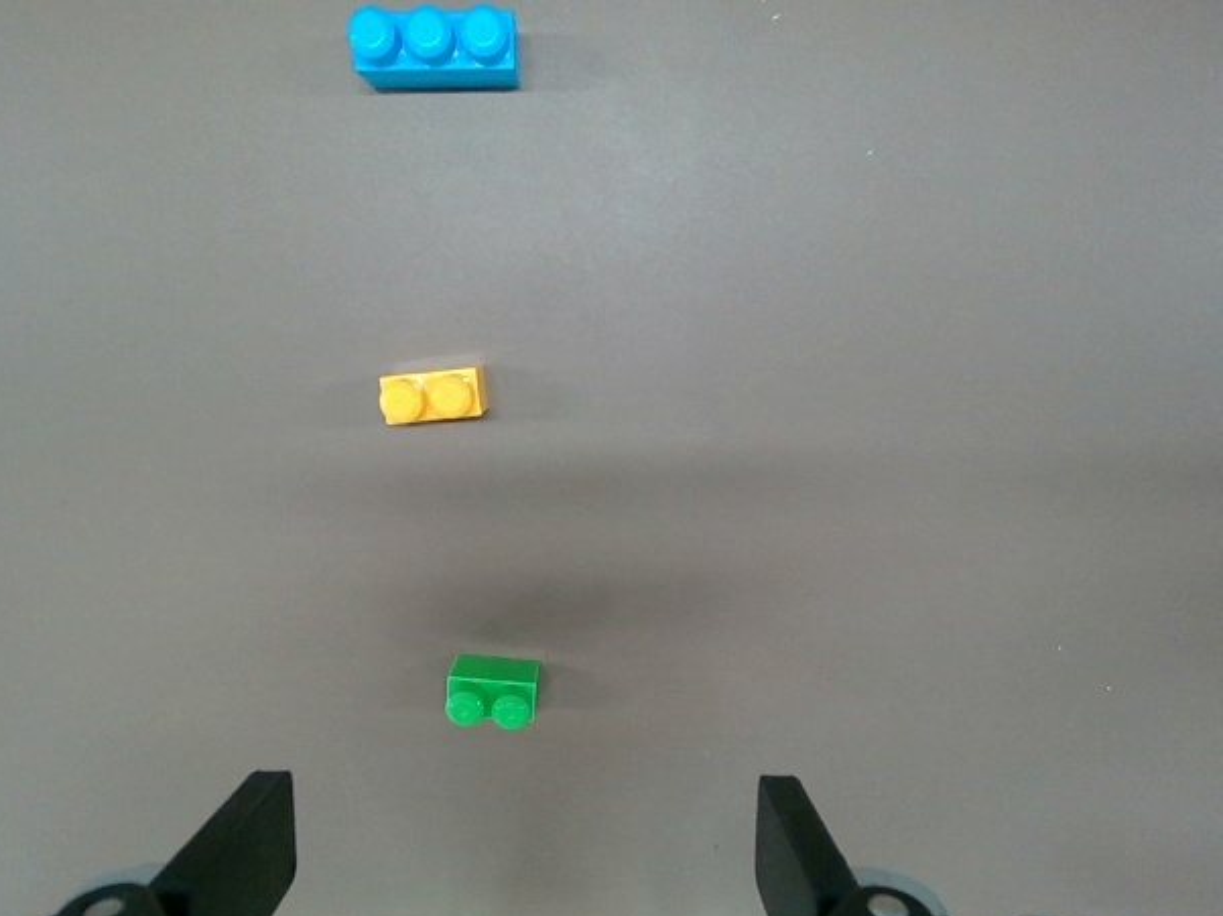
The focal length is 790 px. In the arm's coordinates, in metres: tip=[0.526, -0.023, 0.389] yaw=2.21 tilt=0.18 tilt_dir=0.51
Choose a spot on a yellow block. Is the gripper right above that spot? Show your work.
Yellow block: at (431, 395)
Where the gripper would land: (577, 432)
Gap right in the picture ~ -0.093 m
Gap up in the picture ~ 0.033 m
Picture right, in the arm's axes = (cos(yaw), sin(yaw)) = (cos(2.21), sin(2.21)) = (-0.597, 0.803)
Picture up, in the arm's axes = (-sin(yaw), cos(yaw)) = (-0.803, -0.597)
Move = gap right * picture right + gap up * picture up = -0.093 * (-0.597, 0.803) + 0.033 * (-0.803, -0.597) = (0.029, -0.094) m
Target = tip + move = (0.526, -0.023) + (0.029, -0.094) = (0.555, -0.117) m
Length of the move = sqrt(0.029**2 + (-0.094)**2) = 0.098 m
Lined up (within 0.02 m)? 0.098 >= 0.02, so no
